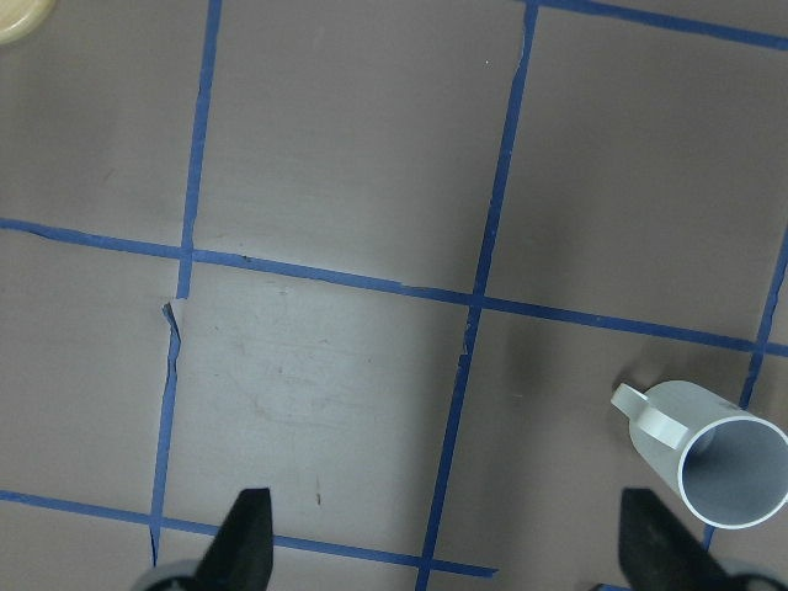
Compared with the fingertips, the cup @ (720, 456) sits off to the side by 25 centimetres right.
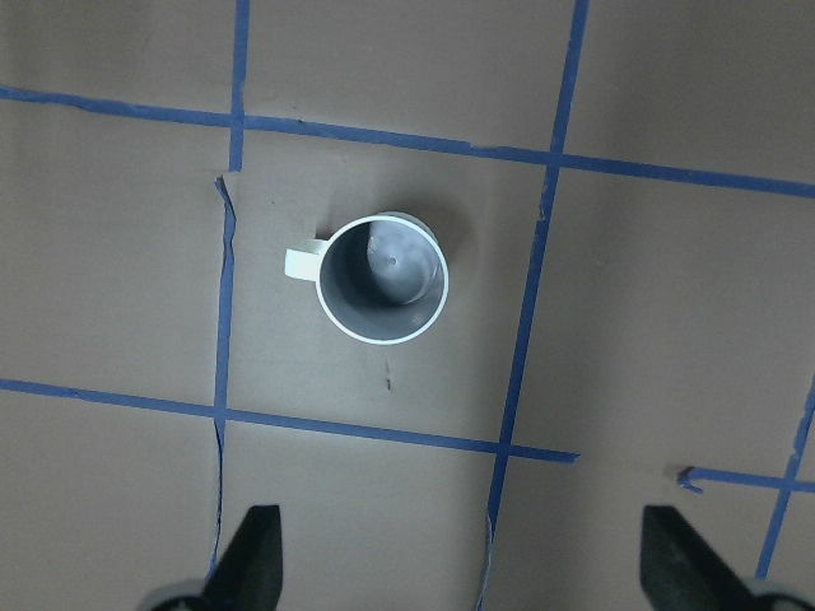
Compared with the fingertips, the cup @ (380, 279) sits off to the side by 4 centimetres left.
